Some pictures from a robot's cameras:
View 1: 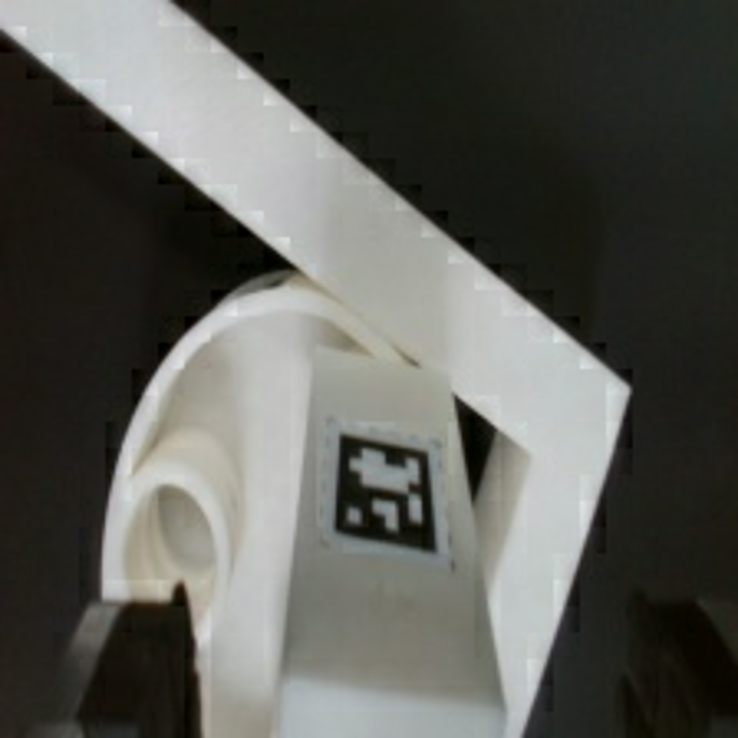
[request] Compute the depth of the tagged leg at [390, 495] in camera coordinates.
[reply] The camera is 10.8 cm from the tagged leg at [390, 495].
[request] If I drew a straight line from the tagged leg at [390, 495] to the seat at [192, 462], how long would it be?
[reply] About 6.6 cm apart.
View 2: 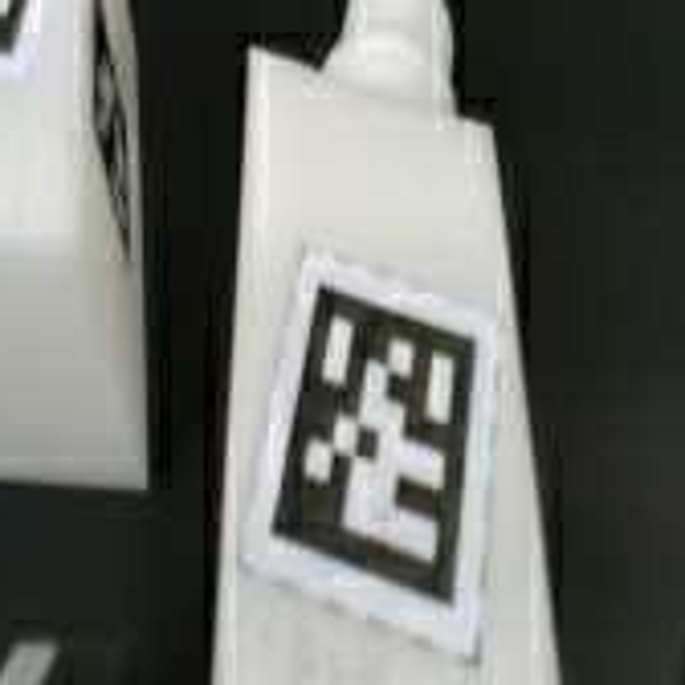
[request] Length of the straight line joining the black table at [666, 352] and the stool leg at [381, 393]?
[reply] About 7.2 cm.
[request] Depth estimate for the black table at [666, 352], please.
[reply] The camera is 11.9 cm from the black table at [666, 352].
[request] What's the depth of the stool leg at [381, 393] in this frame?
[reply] I'd estimate 7.4 cm.
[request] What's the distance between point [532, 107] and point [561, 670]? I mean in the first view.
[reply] It's about 10.9 cm.
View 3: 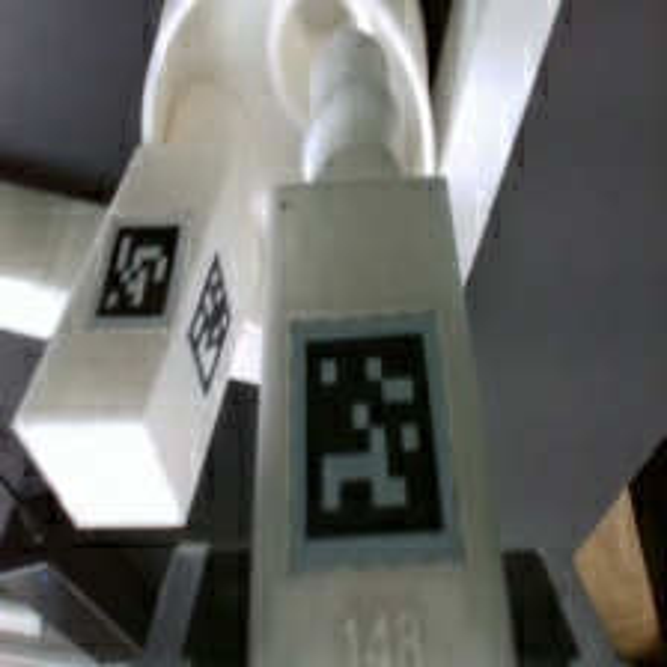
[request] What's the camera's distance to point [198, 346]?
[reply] It's 14.3 cm away.
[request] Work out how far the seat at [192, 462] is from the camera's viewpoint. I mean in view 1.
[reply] About 14.6 cm.
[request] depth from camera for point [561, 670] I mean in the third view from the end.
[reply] 18.4 cm.
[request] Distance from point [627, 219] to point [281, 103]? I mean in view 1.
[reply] Estimated: 11.0 cm.
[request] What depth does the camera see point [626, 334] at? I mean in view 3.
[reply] Maybe 24.2 cm.
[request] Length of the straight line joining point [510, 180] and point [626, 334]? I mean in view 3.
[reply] Straight line: 9.2 cm.
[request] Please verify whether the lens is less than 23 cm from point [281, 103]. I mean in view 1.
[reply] yes
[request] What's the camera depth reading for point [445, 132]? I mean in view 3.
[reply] It's about 16.3 cm away.
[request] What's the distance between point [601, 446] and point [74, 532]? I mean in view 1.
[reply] Somewhere around 16.7 cm.
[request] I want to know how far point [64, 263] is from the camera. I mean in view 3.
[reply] It's 20.8 cm away.
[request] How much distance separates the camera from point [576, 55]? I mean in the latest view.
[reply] Roughly 17.5 cm.
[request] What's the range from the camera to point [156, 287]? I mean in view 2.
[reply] I'd estimate 12.3 cm.
